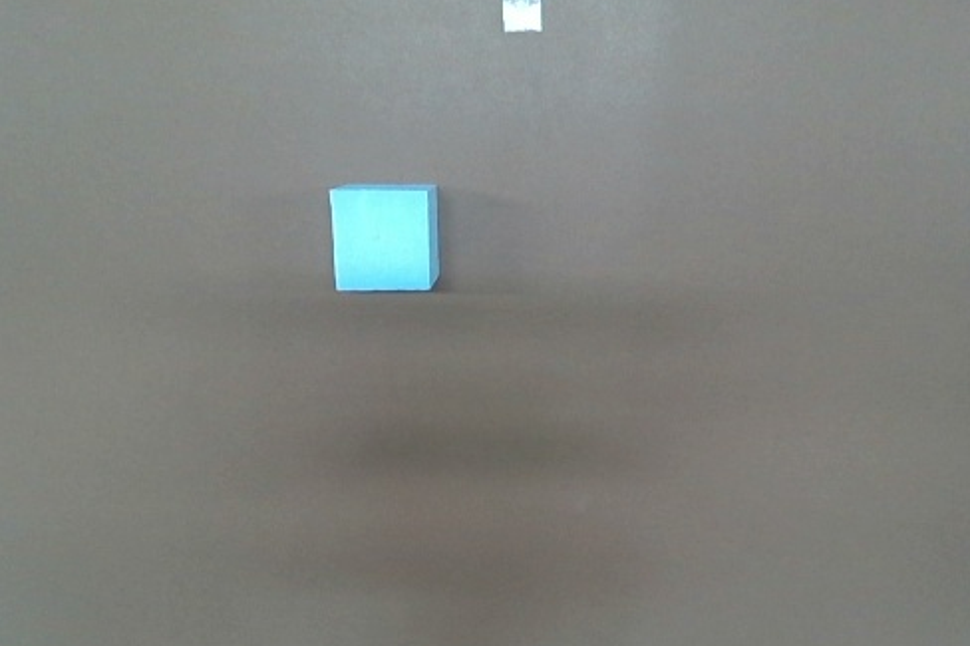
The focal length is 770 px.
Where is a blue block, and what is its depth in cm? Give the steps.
Pixel: (384, 223)
Edges: (332, 237), (436, 237)
Apparent size = 436 - 332 = 104 px
Actual size ≈ 6.4 cm
Depth = focal length · actual size / apparent size = 770 · 6.4 / 104 = 47.4 cm
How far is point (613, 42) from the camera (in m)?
0.489
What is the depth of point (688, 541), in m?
0.603
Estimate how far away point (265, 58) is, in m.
0.492
